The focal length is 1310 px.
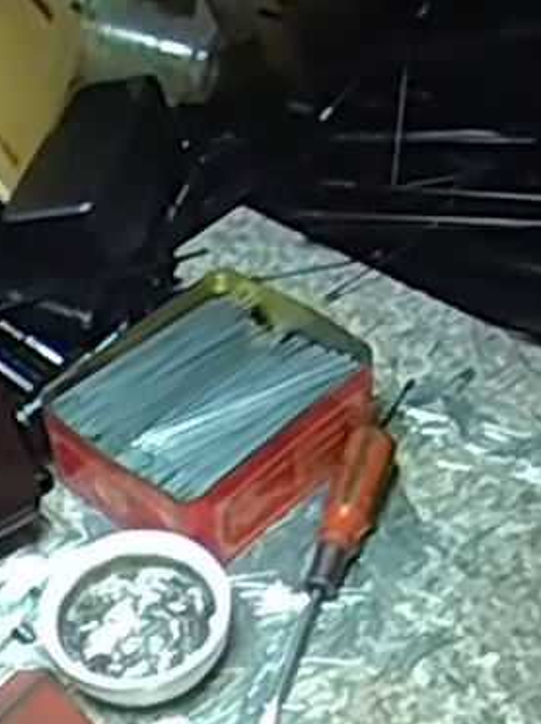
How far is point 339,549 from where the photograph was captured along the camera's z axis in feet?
1.760

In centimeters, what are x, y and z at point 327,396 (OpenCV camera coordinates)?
(2.5, 1.5, 57.4)

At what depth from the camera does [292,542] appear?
56.2cm

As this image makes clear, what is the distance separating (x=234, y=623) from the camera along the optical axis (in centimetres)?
52.5

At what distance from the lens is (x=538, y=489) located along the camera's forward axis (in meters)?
0.577

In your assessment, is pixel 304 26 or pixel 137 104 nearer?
pixel 137 104

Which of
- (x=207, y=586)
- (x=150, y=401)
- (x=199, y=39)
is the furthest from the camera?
(x=199, y=39)

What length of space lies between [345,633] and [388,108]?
0.339 metres

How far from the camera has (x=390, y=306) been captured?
67.5 centimetres

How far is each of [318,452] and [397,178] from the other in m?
0.210

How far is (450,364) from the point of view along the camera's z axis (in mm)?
639

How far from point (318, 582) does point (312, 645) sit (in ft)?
0.086

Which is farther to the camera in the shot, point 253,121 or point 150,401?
point 253,121

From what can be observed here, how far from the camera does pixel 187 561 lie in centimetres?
52.6

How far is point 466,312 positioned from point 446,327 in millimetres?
34

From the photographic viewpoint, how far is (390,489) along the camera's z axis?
0.579 meters

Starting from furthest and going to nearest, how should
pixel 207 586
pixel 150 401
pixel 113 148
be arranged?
pixel 113 148, pixel 150 401, pixel 207 586

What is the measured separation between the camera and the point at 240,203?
0.745 metres

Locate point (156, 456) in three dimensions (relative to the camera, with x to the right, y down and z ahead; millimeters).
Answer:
(-49, 41, 563)

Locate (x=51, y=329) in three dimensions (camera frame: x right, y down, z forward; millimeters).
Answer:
(-102, -15, 612)

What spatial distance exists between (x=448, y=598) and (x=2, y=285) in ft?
0.840

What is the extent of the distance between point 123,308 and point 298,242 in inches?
5.11

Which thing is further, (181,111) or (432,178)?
(181,111)
